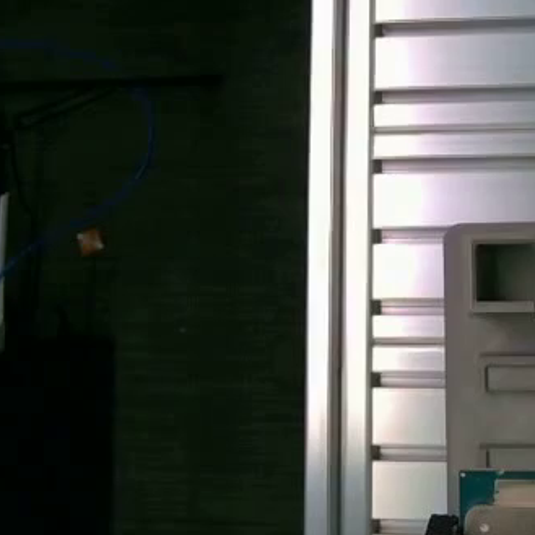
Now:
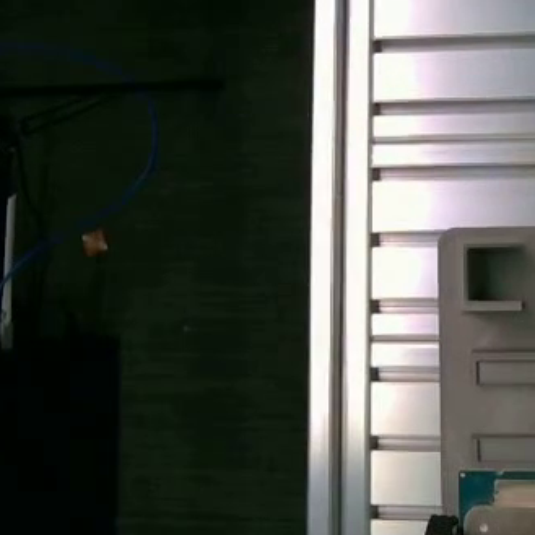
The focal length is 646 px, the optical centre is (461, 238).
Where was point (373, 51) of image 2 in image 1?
[374, 35]
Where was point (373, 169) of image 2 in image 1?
[374, 161]
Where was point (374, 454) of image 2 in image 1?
[376, 464]
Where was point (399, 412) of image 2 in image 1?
[402, 420]
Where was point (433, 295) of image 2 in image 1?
[438, 295]
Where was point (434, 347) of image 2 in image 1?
[440, 350]
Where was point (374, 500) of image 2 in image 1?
[376, 512]
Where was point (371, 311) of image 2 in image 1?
[372, 312]
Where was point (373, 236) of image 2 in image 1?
[374, 232]
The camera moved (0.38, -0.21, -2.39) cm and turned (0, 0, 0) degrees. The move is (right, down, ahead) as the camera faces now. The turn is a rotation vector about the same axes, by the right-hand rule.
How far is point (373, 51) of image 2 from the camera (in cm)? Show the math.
Match in image 1: (374, 35)
Lens distortion: small
Corrected for the turn = (374, 35) rotated by (0, 0, 0) degrees = (374, 35)
Shift in y = 35 - 51 = -16 px
Pixels from centre = 35 - 238 = -203 px
Depth = (focal length * move down - pixels from centre * move ahead) / shift = (646 * (-0.21) - (-203) * (-2.39)) / (-16) = (-135.66 - 485.17) / (-16) = -620.83 / (-16) = 38.8 cm
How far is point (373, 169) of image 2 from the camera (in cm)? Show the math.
Match in image 1: (374, 161)
Lens distortion: small
Corrected for the turn = (374, 161) rotated by (0, 0, 0) degrees = (374, 161)
Shift in y = 161 - 169 = -8 px, too small to triangulate
Depth by eye ~ 39.1 cm
